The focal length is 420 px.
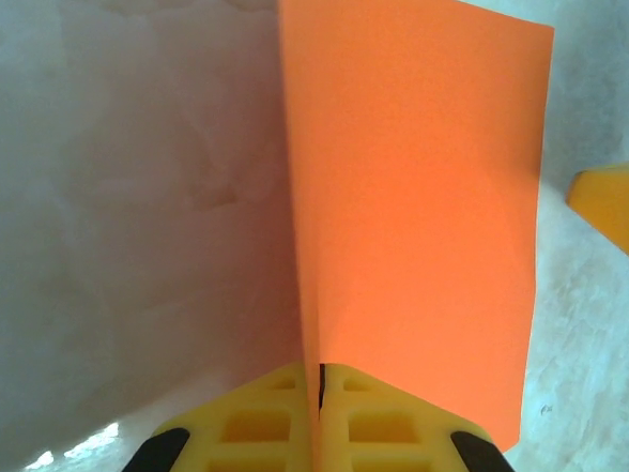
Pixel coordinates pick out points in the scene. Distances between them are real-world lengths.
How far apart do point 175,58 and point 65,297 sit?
0.176 feet

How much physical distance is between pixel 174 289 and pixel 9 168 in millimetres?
40

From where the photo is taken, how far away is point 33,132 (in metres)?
0.076

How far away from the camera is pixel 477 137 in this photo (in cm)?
15.3

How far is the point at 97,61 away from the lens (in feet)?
0.261

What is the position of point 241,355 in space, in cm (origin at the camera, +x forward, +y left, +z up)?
(10.9, 1.9, -3.1)

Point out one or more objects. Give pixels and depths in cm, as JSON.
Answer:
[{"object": "sheet", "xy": [410, 186], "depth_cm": 13.7}]

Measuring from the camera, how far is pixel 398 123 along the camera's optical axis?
12.9 cm

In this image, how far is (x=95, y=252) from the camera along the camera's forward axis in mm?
85

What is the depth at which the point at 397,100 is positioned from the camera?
0.127 metres

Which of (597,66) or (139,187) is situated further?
(597,66)

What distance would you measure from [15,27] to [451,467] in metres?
0.098

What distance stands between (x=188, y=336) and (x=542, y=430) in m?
0.222

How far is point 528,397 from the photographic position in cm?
21.4

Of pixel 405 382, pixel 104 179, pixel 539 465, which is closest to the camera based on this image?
pixel 104 179

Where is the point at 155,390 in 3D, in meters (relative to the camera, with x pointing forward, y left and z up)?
(0.097, 0.037, -0.035)

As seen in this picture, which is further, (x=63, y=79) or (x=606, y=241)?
(x=606, y=241)

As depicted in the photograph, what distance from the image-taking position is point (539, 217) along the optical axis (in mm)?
191
